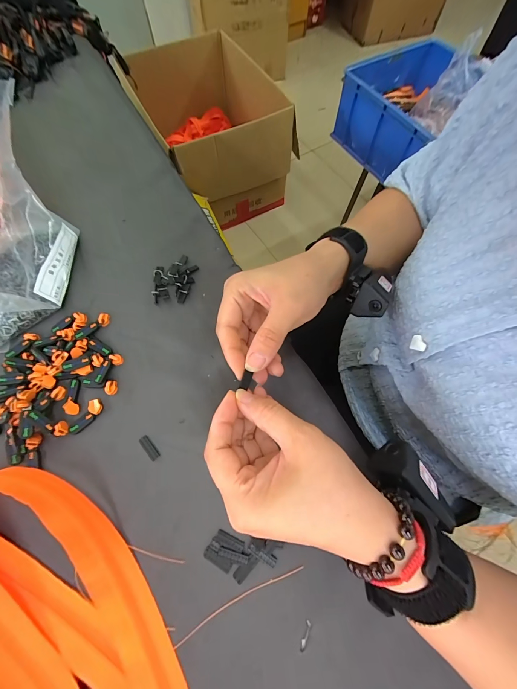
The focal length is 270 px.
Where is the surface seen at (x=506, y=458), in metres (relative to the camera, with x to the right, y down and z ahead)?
(0.176, 0.081, 0.190)

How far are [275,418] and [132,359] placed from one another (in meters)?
0.184

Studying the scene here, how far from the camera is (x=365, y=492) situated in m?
0.159

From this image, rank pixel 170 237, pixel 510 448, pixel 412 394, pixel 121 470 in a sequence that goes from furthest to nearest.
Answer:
pixel 170 237, pixel 412 394, pixel 121 470, pixel 510 448

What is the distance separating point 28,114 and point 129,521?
60.6cm

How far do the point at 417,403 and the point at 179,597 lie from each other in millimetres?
264

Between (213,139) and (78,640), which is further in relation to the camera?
(213,139)

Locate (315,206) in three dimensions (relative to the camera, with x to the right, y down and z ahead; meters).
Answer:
(0.282, -0.688, 1.337)

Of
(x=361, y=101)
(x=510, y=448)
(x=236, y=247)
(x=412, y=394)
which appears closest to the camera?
(x=510, y=448)

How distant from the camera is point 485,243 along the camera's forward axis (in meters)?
0.208

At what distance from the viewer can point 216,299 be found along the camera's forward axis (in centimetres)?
31.4

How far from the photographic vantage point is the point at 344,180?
1390 millimetres

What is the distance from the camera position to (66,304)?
11.89 inches

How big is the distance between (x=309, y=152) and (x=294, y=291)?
1703 millimetres

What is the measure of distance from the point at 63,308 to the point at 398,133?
870 millimetres

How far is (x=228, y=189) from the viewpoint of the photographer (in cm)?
108.5

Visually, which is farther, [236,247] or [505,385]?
[236,247]

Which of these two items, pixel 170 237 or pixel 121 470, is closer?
pixel 121 470

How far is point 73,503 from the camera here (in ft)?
0.731

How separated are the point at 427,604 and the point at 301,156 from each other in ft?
5.913

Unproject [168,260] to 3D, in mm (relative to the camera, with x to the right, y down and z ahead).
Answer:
(-110, -102, 328)

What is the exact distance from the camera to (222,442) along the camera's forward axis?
179 millimetres

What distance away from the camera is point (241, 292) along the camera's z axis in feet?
0.732
